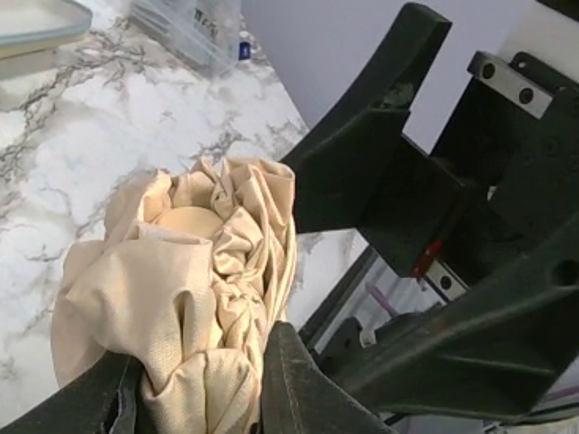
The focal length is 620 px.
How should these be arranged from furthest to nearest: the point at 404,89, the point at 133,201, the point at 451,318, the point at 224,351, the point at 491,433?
1. the point at 491,433
2. the point at 404,89
3. the point at 451,318
4. the point at 133,201
5. the point at 224,351

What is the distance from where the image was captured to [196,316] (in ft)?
0.345

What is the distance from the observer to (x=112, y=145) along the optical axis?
533 millimetres

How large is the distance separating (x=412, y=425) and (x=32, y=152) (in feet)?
1.707

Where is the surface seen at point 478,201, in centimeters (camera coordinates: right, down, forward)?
(7.5, -0.6, 25.2)

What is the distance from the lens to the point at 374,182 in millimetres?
278

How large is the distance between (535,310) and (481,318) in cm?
1.6

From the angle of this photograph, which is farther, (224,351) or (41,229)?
(41,229)

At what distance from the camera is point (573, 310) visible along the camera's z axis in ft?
0.660

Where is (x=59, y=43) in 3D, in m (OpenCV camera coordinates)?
(-0.178, -0.134, 0.473)

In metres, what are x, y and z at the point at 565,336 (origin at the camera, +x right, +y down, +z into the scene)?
(0.089, 0.039, 0.204)

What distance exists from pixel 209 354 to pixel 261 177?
43mm

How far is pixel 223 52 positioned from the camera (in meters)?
0.668

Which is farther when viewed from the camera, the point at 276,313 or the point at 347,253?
the point at 347,253

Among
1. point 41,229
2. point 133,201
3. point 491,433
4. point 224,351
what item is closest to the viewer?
point 224,351

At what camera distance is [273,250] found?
129 millimetres

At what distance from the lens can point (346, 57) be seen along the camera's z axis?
0.813m

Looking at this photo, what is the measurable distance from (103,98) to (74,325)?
465mm

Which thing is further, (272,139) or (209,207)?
(272,139)

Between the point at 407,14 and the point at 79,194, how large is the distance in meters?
0.320

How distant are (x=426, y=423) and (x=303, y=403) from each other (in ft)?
2.340

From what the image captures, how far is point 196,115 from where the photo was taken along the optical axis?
25.48 inches

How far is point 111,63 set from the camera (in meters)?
0.575
